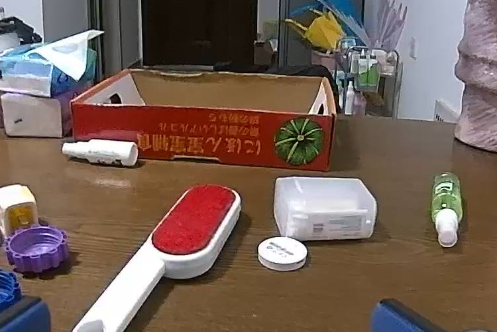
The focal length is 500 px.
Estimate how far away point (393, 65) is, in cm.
209.0
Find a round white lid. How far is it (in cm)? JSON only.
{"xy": [281, 253], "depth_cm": 40.2}
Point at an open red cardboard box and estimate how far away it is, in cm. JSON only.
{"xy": [205, 142], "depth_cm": 59.4}
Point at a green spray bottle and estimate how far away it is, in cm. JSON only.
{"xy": [446, 206], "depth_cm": 44.7}
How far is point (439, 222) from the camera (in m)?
0.430
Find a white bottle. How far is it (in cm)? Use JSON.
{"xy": [101, 152], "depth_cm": 59.0}
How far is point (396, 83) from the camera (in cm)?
211.5
